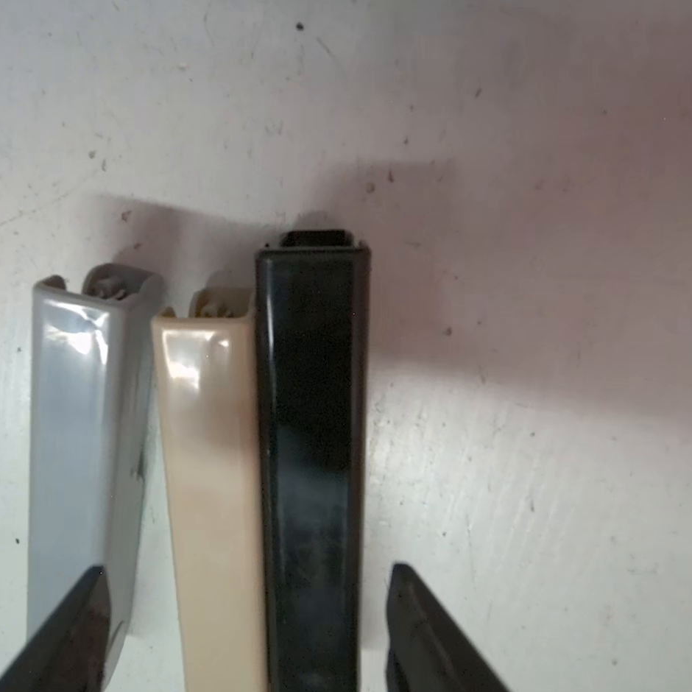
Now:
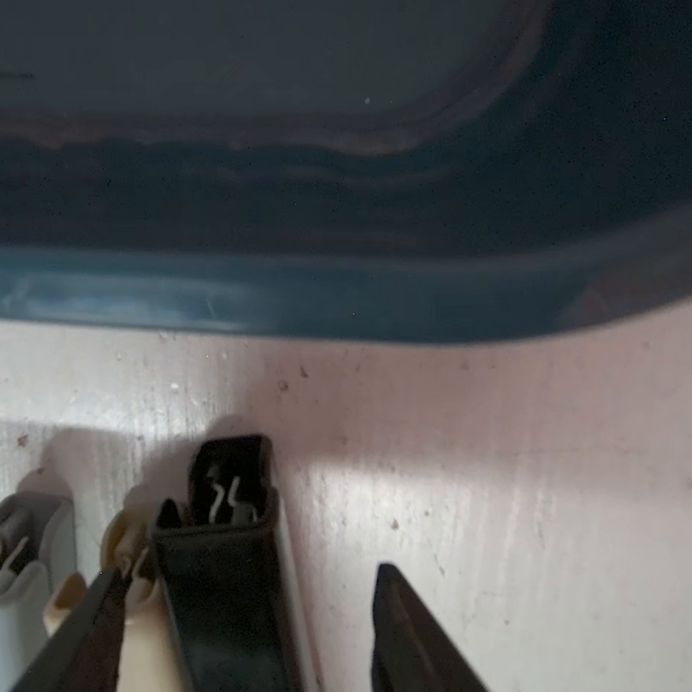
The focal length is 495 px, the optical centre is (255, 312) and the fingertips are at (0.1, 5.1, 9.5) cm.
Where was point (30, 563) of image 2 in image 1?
[133, 294]
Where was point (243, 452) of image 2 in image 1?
[328, 236]
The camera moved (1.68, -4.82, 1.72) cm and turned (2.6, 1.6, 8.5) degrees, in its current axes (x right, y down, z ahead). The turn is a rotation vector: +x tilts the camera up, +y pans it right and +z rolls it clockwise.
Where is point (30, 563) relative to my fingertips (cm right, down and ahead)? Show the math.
Match in image 1: (133, 294)
Lens distortion: small, but non-square pixels can throw off triangulation
Depth by eye ≈ 11.8 cm
Right of the camera ≈ -5.4 cm
Down from the camera ≈ 5.6 cm
From the fingertips = (right, down, depth) - fingertips = (-5.4, 5.6, 11.8) - (0.1, 5.1, 9.5) = (-5.5, 0.5, 2.3) cm
Between the fingers? no
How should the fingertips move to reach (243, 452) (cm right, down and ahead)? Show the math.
Match in image 1: (328, 236)
Lens distortion: small
With the camera's turn undone = (328, 236) rotated by (-2.6, -1.6, -8.5) degrees = (303, 250)
Parallax in y = 250 - 452 = -202 px
Pixels from centre = 250 - 312 = -62 px
Depth = (focal length × move down - pixels from centre × move ahead) / parallax = (495 × (-4.82) - (-62) × 1.72) / (-202) = (-2385.9 - (-106.64)) / (-202) = -2279.26 / (-202) = 11.3 cm
Right of the camera ≈ -0.3 cm
Down from the camera ≈ 3.0 cm
From the fingertips = (right, down, depth) - fingertips = (-0.3, 3.0, 11.3) - (0.1, 5.1, 9.5) = (-0.4, -2.1, 1.8) cm
Between the fingers? no
